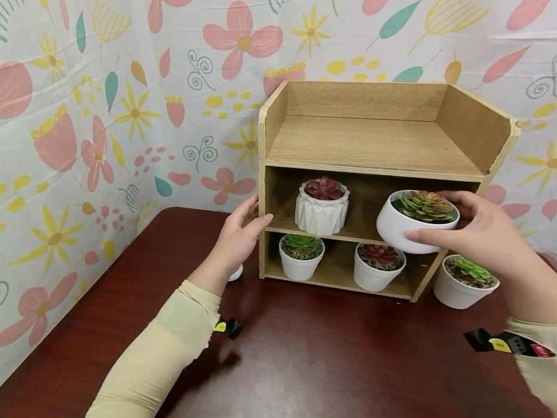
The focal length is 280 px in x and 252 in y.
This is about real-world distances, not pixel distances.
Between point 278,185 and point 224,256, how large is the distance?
269 millimetres

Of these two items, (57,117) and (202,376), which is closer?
(57,117)

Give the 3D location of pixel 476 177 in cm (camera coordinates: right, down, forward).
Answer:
(27.0, -4.9, 40.7)

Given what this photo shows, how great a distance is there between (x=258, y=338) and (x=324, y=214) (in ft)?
0.92

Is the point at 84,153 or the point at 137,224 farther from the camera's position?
the point at 137,224

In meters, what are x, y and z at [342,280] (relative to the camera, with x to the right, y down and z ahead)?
(0.138, 0.172, 0.622)

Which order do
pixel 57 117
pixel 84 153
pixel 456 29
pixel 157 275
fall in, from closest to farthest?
pixel 57 117 < pixel 84 153 < pixel 456 29 < pixel 157 275

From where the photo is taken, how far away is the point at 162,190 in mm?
805

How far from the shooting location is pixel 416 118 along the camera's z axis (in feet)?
1.96

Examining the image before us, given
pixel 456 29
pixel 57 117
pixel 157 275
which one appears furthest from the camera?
pixel 157 275

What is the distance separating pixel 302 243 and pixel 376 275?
15.4cm

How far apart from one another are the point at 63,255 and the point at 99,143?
23.7cm

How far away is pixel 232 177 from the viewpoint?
0.76m

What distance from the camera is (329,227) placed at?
490 millimetres

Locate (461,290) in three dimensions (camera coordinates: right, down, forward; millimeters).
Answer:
(337, 166, 550)

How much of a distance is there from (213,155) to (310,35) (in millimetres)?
357

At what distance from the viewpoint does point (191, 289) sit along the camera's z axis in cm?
40.5

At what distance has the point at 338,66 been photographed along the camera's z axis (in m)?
0.57

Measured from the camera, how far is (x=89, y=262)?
54.0cm

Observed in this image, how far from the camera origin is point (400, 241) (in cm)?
40.5

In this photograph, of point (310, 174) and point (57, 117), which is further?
point (310, 174)

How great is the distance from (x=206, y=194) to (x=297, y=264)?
38.5cm

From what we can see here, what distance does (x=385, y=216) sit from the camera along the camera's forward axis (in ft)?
1.40
